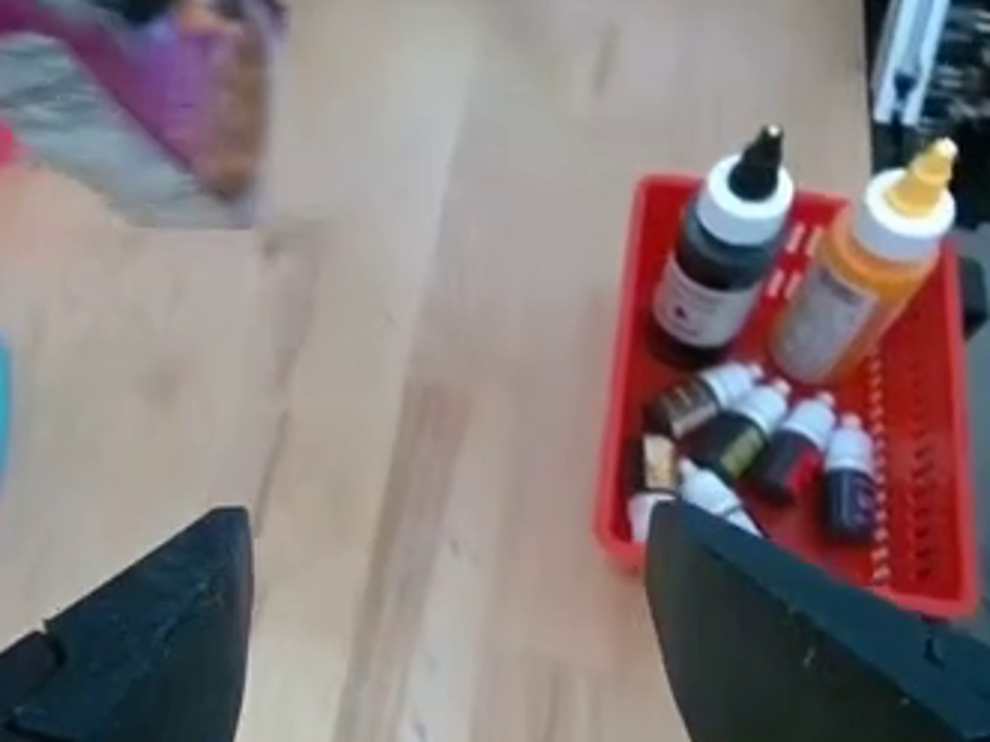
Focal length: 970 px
(1) From the camera's angle, does the orange bottle at [874, 258] head right if it's pushed away from the dark bottle at [722, 258]?
Solution: Yes.
(2) If the orange bottle at [874, 258] were moved halfway toward the dark bottle at [722, 258], would it then be right of the dark bottle at [722, 258] in the camera's view?
Solution: Yes.
